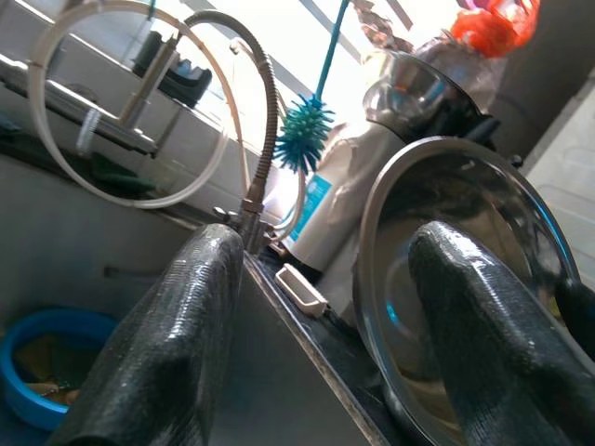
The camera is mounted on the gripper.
> What's the distance from my viewpoint to the point at [201, 177], in m? A rough figure will do.
0.52 meters, roughly.
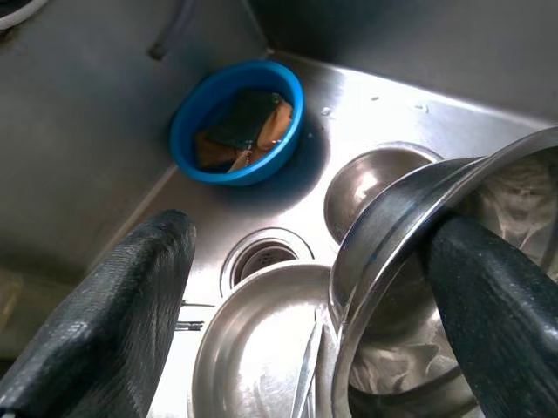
> What's the distance from my viewpoint to the drain near [261, 257], in m? A rough figure will do.
0.37 meters, roughly.
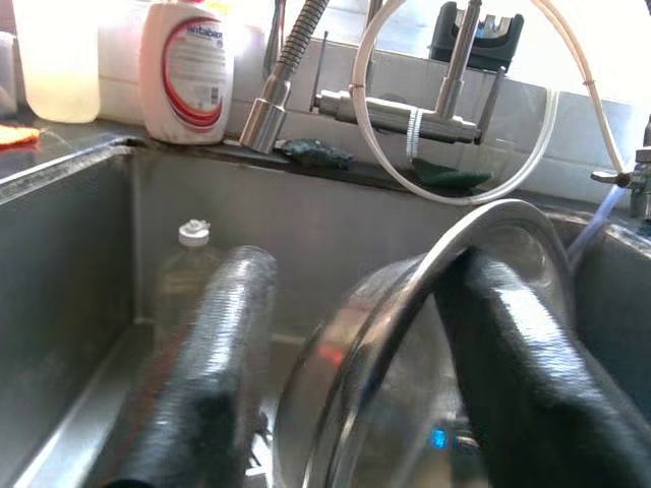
> What's the distance from my viewpoint to the point at [251, 136], in m? A rough figure will do.
0.26 meters, roughly.
